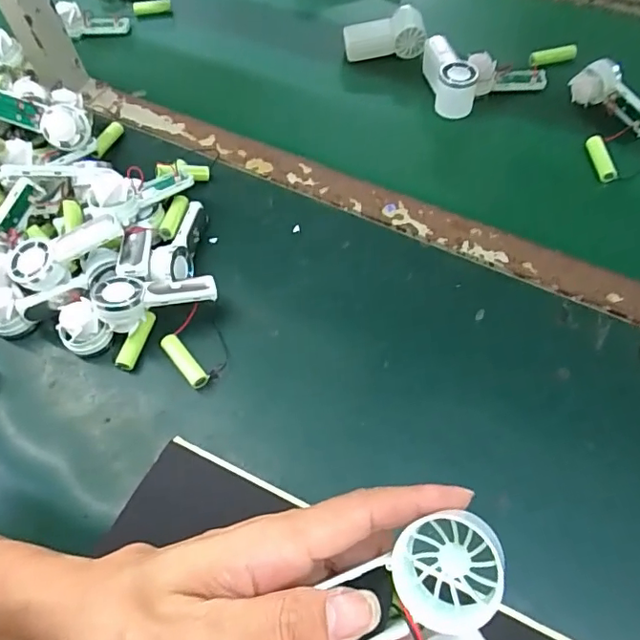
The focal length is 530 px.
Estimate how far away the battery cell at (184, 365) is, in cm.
42.4
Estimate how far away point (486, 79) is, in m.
0.532
